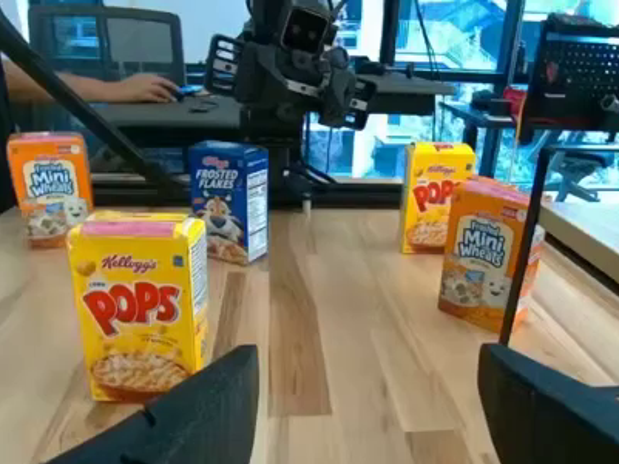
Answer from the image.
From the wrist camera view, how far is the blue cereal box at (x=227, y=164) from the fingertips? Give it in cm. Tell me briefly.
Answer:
Estimated at 44.2 centimetres.
